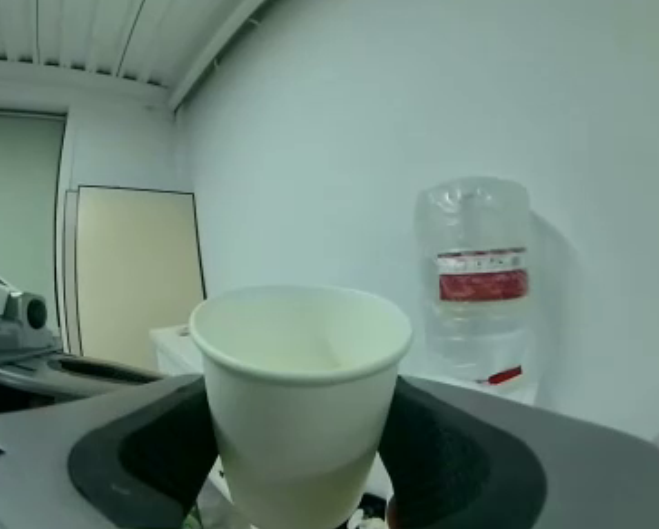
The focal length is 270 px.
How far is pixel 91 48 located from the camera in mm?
1269

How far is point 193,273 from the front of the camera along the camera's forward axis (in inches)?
73.84

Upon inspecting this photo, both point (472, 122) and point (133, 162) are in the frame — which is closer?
point (472, 122)

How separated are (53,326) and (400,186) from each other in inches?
101.06

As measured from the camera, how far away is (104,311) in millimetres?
1390

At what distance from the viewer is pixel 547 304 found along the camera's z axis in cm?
62.9

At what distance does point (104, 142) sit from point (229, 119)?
1205mm

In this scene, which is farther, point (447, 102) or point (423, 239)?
point (447, 102)

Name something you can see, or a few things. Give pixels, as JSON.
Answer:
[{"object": "cup", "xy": [296, 375]}]

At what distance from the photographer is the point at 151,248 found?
66.34 inches

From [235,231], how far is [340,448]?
1622mm

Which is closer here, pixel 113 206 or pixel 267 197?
pixel 267 197

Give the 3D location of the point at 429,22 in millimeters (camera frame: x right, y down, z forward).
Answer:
(377, -832, 739)

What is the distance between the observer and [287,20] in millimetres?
1185

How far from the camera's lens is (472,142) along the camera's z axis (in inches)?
28.62

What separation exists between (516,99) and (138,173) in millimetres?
2478

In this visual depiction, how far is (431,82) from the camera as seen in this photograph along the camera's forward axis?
0.778 m

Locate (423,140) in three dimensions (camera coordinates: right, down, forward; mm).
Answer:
(314, -394, 826)
